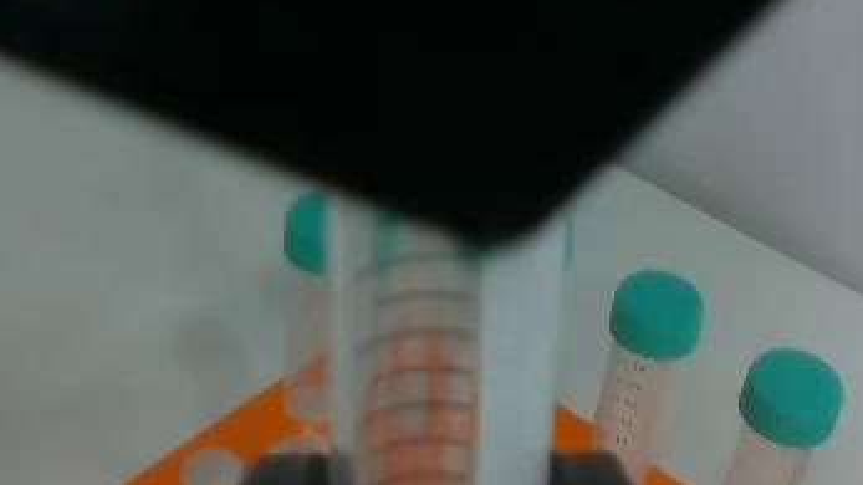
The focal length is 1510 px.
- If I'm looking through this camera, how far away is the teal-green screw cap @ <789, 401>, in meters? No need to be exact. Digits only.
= 0.36
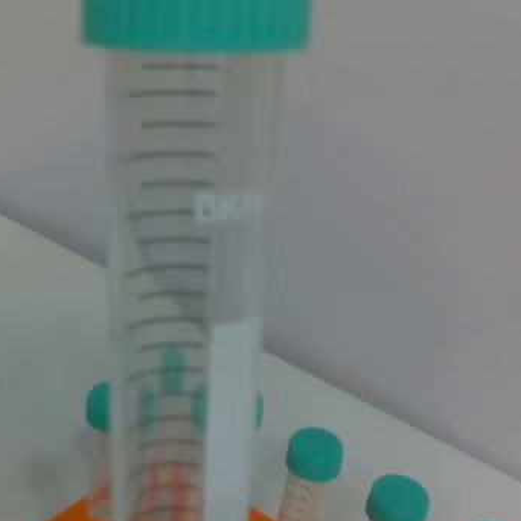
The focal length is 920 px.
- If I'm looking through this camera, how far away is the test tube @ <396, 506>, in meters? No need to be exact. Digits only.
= 0.36
